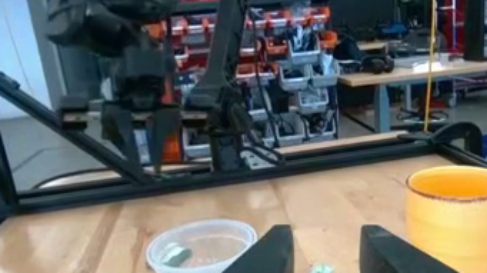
<question>you're the gripper. is the orange cup less than 20 centimetres from your fingertips? (Y/N)</question>
<answer>N</answer>
